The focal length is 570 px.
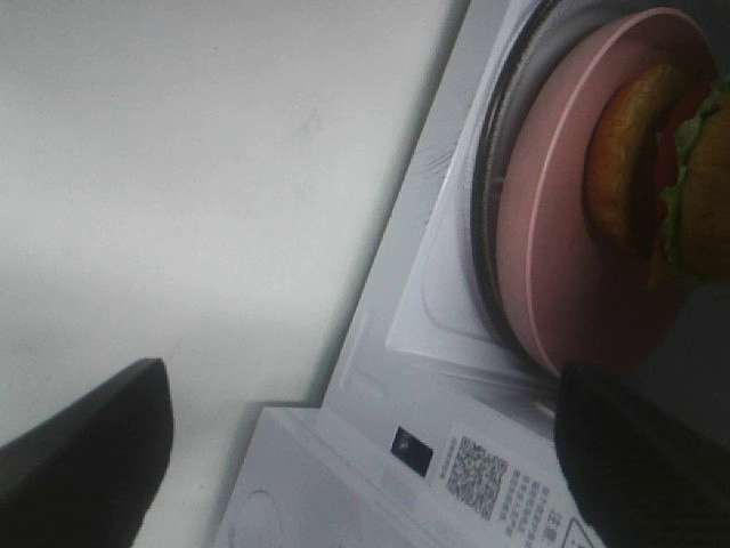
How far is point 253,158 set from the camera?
250 mm

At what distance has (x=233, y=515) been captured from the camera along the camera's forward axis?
27.2 centimetres

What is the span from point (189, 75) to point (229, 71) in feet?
0.056

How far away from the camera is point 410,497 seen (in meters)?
0.205

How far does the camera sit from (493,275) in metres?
0.296

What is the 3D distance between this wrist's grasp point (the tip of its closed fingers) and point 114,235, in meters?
0.146

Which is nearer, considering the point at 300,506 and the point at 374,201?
the point at 300,506

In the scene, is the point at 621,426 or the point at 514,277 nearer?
the point at 621,426

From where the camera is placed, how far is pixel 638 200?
31.8cm

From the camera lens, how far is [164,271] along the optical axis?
0.780 feet

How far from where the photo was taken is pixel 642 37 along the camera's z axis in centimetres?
30.8

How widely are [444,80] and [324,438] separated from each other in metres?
0.183

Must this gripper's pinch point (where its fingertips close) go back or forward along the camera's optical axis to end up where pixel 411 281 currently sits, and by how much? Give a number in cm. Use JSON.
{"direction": "forward", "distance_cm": 14.2}

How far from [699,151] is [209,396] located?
27.0cm

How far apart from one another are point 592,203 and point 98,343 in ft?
0.852

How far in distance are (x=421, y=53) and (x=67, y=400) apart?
22.5cm

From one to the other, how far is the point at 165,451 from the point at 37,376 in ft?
0.428

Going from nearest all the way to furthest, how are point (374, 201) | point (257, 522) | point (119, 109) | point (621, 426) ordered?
1. point (621, 426)
2. point (119, 109)
3. point (257, 522)
4. point (374, 201)

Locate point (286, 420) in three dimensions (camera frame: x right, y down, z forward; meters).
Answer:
(-0.036, 0.078, 0.263)

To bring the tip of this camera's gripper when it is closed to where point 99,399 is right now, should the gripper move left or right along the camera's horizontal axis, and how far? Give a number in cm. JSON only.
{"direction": "left", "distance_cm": 4.4}

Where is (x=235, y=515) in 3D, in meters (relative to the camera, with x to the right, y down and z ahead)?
(-0.061, 0.124, 0.270)

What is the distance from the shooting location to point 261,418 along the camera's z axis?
27.3 cm

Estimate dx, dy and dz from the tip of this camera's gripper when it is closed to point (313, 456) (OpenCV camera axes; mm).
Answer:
(-22, 56, 124)

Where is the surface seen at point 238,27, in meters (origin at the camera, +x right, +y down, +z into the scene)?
(-0.051, -0.091, 0.234)

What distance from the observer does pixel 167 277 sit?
0.239 m

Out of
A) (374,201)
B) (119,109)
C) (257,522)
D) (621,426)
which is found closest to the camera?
(621,426)

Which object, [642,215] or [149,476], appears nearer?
[149,476]
